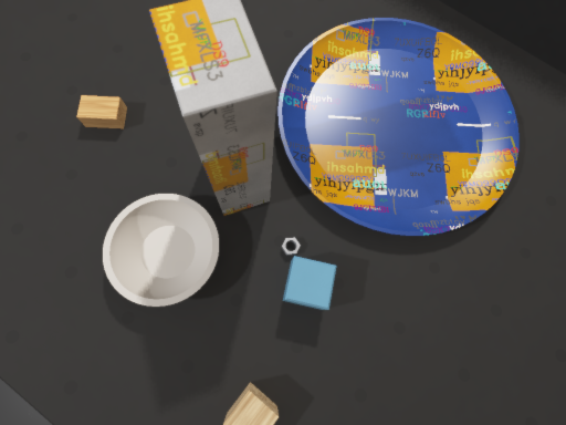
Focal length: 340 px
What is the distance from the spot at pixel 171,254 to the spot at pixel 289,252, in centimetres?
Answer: 9.2
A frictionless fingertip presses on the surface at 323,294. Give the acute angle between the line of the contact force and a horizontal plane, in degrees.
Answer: 89
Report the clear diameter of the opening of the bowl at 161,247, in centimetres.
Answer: 7.4
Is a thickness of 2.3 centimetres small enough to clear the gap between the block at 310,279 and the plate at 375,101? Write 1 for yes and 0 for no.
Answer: 1
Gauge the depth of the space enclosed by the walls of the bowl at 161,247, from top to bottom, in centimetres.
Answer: 1.8
